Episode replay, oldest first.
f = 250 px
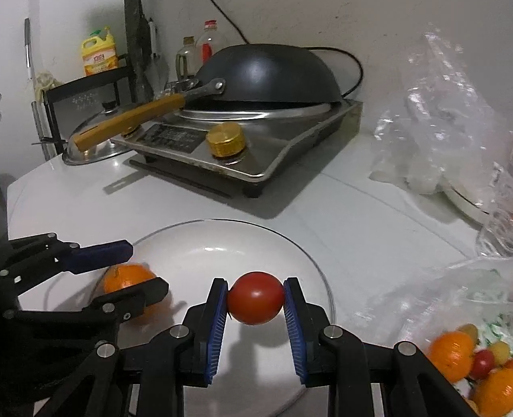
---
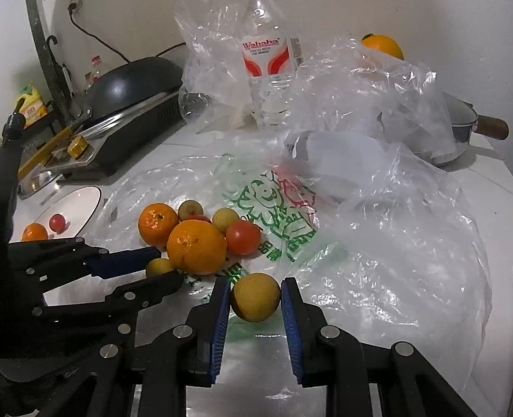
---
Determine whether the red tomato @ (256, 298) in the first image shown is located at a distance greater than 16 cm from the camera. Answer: No.
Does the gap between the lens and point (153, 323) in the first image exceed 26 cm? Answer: No.
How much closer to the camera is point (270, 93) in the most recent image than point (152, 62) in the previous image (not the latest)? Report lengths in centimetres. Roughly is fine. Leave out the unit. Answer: 54
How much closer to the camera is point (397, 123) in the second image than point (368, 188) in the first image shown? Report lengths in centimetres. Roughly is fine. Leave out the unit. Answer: 18
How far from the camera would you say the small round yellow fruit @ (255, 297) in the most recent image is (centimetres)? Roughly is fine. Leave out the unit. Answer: 11
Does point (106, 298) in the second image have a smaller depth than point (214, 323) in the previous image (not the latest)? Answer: No.
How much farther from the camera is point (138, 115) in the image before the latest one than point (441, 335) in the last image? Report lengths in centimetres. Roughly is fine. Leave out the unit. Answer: 22
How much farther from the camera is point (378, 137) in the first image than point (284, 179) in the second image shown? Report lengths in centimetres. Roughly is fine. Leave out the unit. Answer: 9
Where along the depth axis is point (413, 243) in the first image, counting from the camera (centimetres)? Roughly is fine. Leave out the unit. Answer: 24
